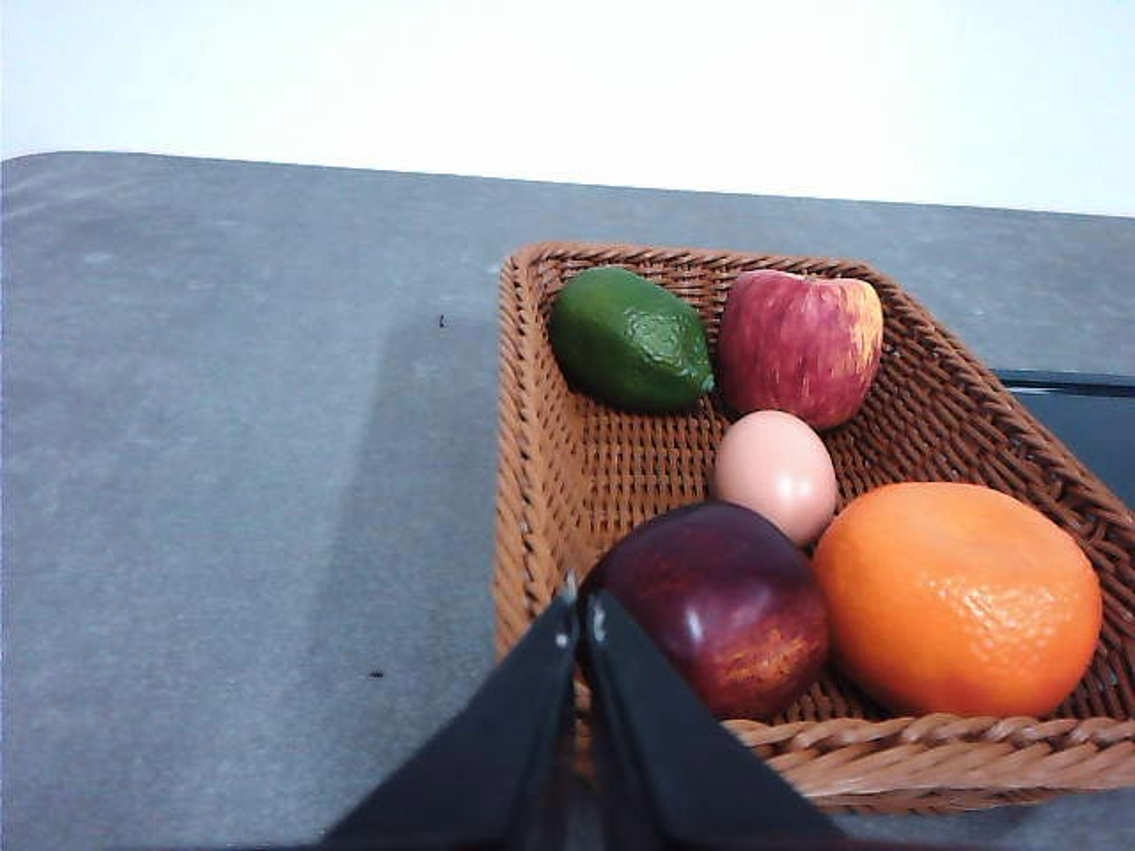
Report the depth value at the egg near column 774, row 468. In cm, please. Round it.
About 29 cm
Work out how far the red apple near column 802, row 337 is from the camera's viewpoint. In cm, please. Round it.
About 33 cm
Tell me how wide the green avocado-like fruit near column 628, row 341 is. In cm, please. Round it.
About 8 cm
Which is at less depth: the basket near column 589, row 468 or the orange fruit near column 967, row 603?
The orange fruit
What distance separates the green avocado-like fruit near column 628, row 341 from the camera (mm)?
About 348 mm
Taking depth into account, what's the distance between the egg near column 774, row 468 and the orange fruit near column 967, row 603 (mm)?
About 90 mm
